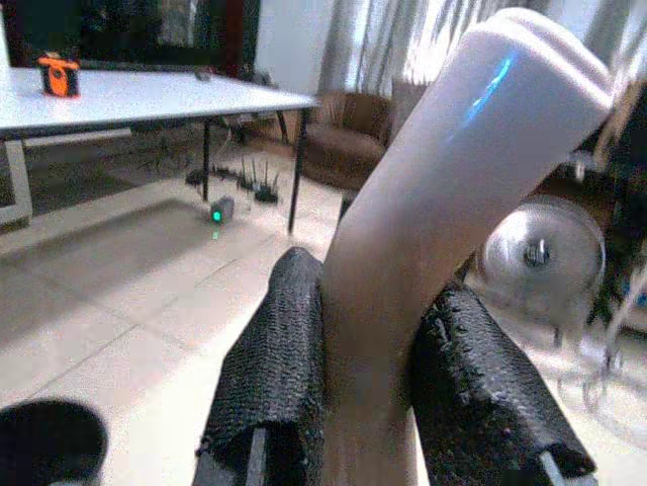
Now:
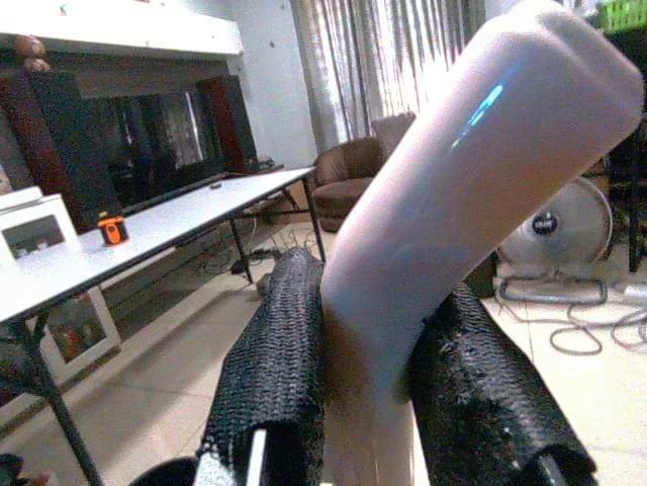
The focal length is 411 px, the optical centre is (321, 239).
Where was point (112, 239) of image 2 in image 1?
[55, 88]
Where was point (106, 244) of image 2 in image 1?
[45, 92]
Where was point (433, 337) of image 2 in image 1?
on the gripper
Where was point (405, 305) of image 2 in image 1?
moved
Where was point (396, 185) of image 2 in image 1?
moved
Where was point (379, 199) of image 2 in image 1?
moved
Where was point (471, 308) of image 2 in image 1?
on the gripper
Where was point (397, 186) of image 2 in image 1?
moved
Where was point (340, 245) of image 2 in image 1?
moved
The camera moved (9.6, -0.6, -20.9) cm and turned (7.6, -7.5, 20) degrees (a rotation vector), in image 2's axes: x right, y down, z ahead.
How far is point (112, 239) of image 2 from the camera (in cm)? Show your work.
In image 1: (55, 88)
Lens distortion: small
Without the rotation = (55, 88) rotated by (-7.6, 7.5, -20) degrees = (108, 235)
Parallax in x = 108 - 112 = -4 px, too small to triangulate
Depth by eye: about 125.2 cm
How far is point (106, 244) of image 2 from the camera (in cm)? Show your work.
In image 1: (45, 92)
Lens distortion: small
Without the rotation = (45, 92) rotated by (-7.6, 7.5, -20) degrees = (101, 242)
Parallax in x = 101 - 106 = -5 px, too small to triangulate
Depth by eye: about 128.2 cm
